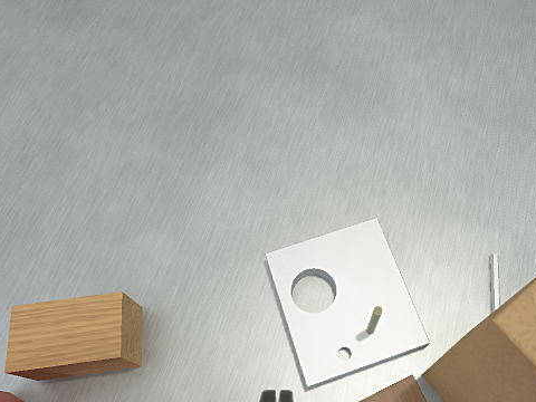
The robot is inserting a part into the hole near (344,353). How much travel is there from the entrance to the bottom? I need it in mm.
9

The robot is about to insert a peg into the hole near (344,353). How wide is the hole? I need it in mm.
8

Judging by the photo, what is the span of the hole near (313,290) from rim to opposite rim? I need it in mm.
27

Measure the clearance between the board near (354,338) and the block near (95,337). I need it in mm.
80

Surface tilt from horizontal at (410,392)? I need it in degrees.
0

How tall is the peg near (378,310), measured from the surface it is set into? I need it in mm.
49

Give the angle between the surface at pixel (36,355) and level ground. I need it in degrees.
0

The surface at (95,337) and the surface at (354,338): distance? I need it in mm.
140

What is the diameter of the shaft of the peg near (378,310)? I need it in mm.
5

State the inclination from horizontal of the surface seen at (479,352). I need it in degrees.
90

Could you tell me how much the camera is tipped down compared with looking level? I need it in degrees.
65

